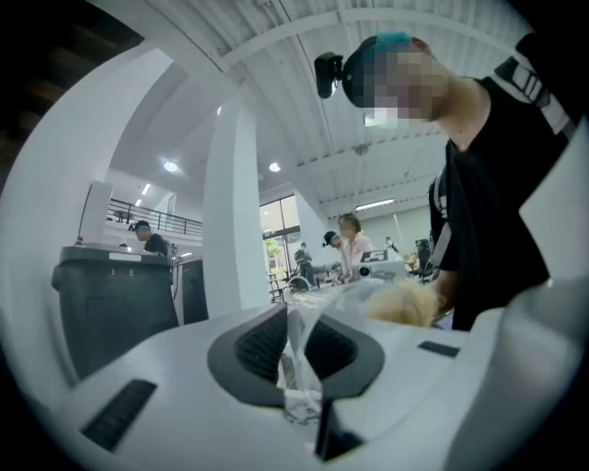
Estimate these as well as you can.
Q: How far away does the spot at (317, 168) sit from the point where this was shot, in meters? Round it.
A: 2.25
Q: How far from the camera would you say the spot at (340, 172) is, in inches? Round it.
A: 105
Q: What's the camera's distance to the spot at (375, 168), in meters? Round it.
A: 2.60
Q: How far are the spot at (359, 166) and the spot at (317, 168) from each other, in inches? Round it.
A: 39
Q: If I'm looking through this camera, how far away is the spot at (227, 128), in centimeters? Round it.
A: 71
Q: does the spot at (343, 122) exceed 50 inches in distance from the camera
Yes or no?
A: yes
